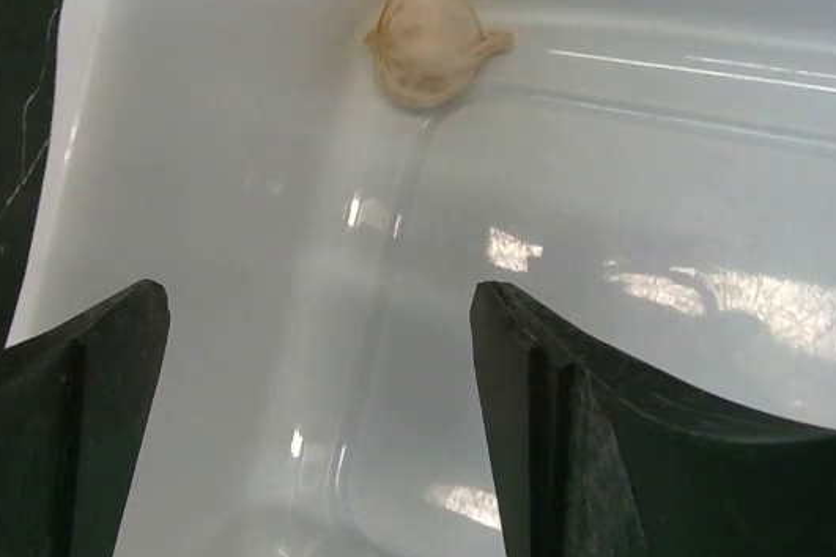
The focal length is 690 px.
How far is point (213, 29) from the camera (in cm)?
18.5
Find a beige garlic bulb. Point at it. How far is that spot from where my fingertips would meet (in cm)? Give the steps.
Where the fingertips would meet: pixel (317, 295), depth ≈ 14.9 cm
Beige garlic bulb: pixel (430, 43), depth ≈ 24.2 cm
Forward = object depth - fingertip depth = 24.2 - 14.9 = 9.3 cm
Right of the fingertips ≈ 3.5 cm
Down from the fingertips ≈ -7.9 cm
Distance = √(forward² + right² + down²) = √(9.3² + 3.5² + (-7.9)²) = 12.7 cm
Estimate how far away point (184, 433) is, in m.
0.225
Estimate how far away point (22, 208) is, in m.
0.337
